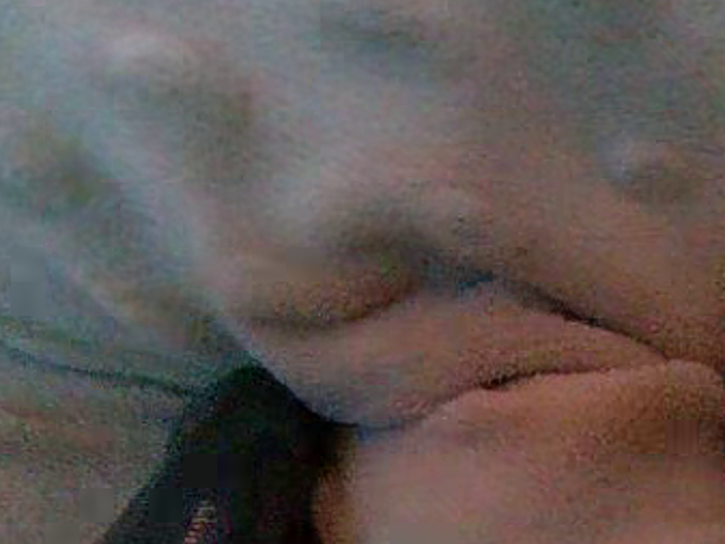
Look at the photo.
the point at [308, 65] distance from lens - 0.072 m
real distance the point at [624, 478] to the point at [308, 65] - 0.042 m
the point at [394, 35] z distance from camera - 0.070 m
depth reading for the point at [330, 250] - 0.073 m
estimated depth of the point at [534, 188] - 0.072 m
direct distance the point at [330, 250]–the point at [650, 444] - 0.031 m
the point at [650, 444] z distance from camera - 0.069 m
